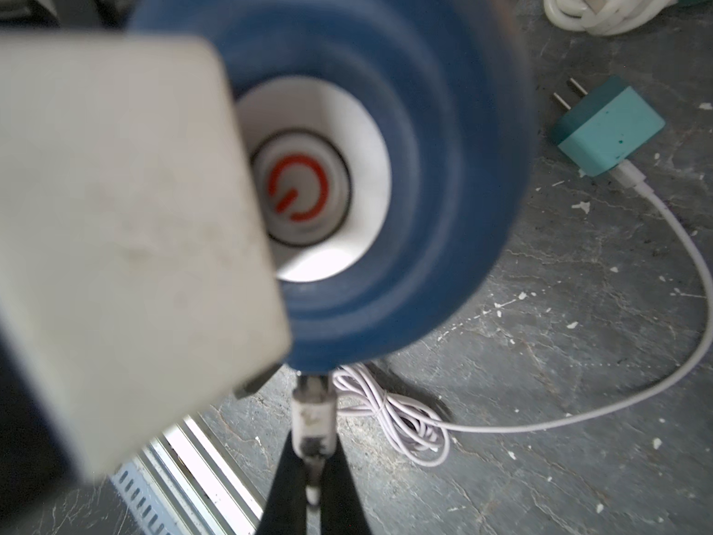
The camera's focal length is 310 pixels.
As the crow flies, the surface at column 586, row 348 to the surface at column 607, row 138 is 0.13 m.
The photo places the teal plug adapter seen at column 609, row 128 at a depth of 0.22 m.
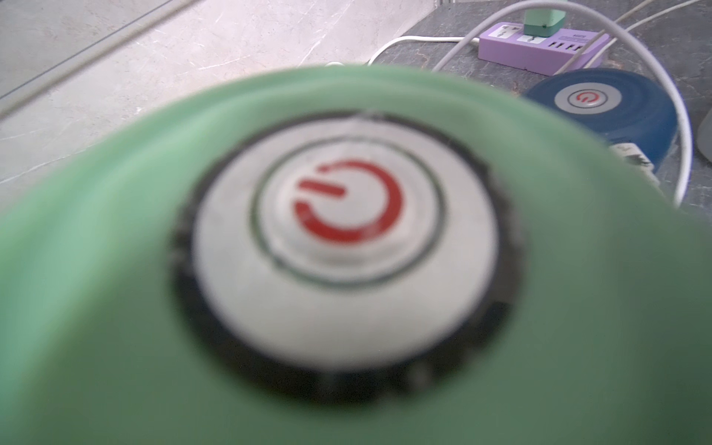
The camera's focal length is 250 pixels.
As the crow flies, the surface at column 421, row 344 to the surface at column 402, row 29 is 0.74 m.
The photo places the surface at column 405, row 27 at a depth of 0.63 m.
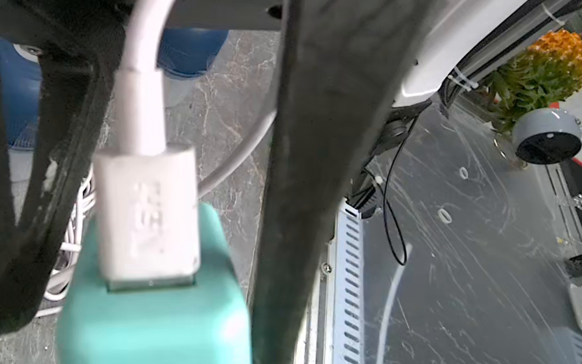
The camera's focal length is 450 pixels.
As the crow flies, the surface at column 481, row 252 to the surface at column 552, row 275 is 0.15 m.
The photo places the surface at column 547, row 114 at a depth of 0.86 m.
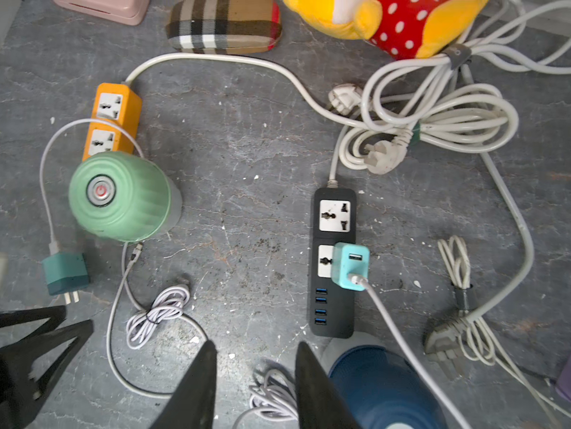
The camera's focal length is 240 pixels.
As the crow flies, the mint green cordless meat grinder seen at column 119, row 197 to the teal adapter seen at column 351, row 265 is 0.23 m.
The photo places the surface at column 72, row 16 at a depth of 0.35 m.
